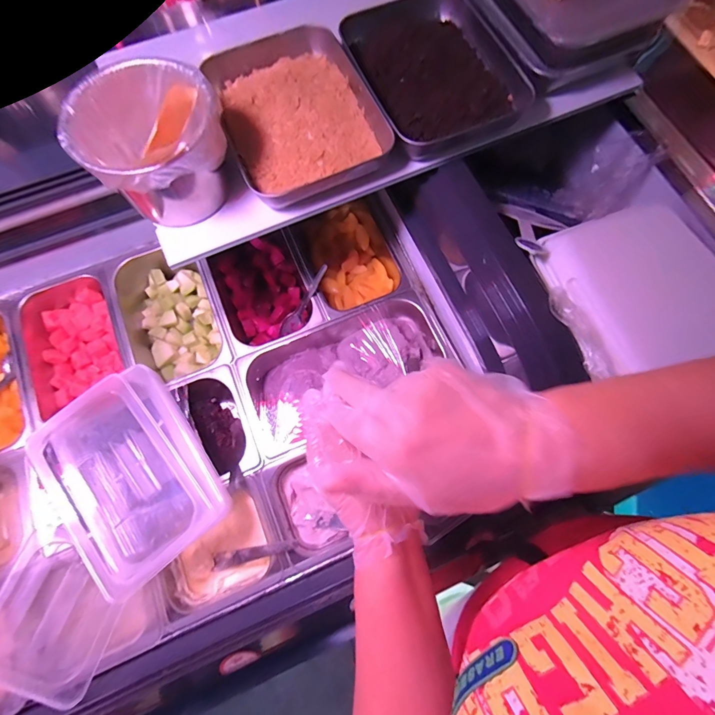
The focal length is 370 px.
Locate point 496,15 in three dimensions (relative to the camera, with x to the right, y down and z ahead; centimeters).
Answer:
(19.2, -47.1, 51.1)

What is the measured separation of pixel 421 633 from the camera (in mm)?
279

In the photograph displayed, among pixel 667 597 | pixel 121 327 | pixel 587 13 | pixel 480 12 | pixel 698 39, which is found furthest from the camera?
pixel 698 39

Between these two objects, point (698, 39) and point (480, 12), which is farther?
point (698, 39)

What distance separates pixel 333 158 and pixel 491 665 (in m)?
0.538

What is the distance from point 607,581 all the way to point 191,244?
1.759ft

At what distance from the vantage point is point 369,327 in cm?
61.3

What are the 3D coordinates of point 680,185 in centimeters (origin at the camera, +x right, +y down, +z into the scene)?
(46.2, -24.6, 53.0)

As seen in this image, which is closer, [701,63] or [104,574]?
[104,574]

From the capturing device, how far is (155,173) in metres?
0.385

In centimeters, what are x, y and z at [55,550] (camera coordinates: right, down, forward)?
(-42.8, 27.4, 52.6)

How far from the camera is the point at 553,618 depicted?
249 mm

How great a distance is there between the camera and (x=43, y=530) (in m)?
0.537

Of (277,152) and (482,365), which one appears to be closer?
(277,152)

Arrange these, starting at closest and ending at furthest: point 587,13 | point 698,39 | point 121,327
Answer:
1. point 587,13
2. point 121,327
3. point 698,39

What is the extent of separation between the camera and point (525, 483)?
0.212 m

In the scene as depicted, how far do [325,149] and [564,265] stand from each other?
34.6 cm

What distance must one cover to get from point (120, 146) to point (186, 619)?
2.060 ft

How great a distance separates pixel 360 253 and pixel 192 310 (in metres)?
0.339

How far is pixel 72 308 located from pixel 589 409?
833 millimetres

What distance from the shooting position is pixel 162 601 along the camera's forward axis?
1.671 ft

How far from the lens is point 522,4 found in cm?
45.9

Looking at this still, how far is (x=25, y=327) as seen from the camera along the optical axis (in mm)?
644
